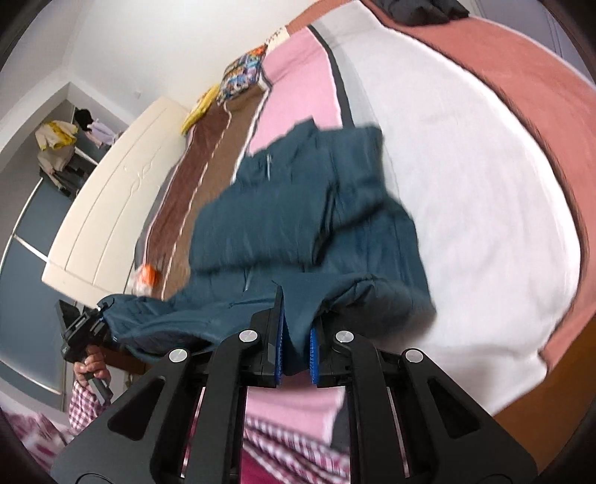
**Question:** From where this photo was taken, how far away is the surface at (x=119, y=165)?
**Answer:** 107.1 cm

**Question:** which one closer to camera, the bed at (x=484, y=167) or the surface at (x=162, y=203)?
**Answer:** the bed at (x=484, y=167)

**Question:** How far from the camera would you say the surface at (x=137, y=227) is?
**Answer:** 111.2 cm

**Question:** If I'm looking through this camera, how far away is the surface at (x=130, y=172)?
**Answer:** 112.4 cm

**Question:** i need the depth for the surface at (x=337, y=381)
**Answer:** 6.7 cm

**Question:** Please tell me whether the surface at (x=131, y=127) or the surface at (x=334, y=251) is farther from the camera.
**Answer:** the surface at (x=131, y=127)

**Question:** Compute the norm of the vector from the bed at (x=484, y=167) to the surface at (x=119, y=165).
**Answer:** 167.0 cm

